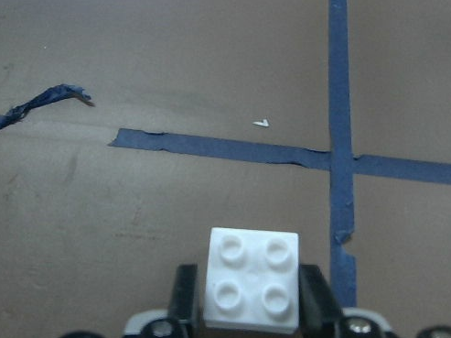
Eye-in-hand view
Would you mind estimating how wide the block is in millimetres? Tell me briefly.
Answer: The breadth of the block is about 30 mm.
